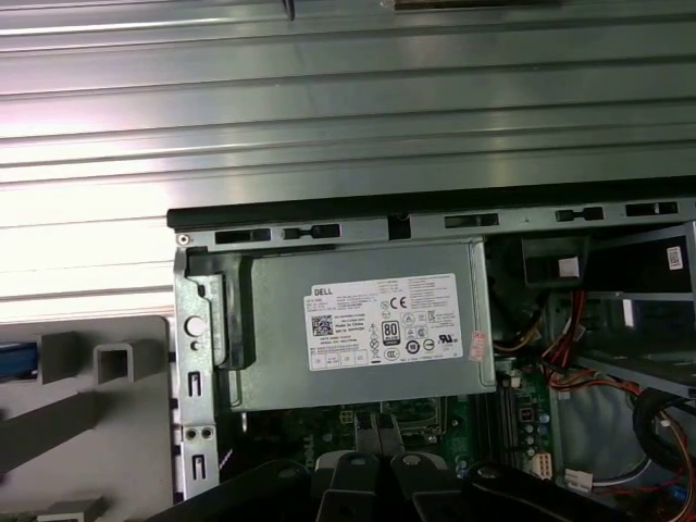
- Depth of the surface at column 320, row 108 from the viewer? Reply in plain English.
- About 385 millimetres from the camera.
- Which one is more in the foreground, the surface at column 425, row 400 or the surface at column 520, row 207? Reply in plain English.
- The surface at column 520, row 207 is closer to the camera.
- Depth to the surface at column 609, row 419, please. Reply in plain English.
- The depth is 369 millimetres.
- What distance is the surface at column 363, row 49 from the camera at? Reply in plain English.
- 389 millimetres, roughly.
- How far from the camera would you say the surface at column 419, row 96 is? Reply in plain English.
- I'd say 387 millimetres.
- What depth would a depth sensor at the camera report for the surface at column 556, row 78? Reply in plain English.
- The camera is 391 millimetres from the surface at column 556, row 78.
